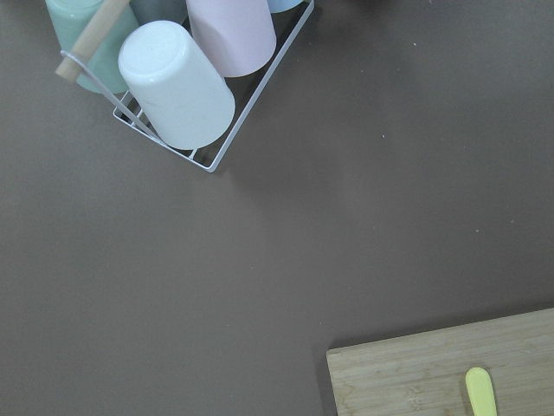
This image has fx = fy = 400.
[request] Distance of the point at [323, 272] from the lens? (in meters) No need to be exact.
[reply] 0.41 m.
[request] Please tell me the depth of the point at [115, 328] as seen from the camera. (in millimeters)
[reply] 418 mm.
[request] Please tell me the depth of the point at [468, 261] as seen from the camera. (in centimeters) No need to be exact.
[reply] 40 cm.
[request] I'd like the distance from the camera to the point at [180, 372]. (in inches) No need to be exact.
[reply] 16 in.
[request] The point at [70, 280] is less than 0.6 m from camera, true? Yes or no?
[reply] Yes.
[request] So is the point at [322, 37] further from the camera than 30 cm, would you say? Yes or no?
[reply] Yes.
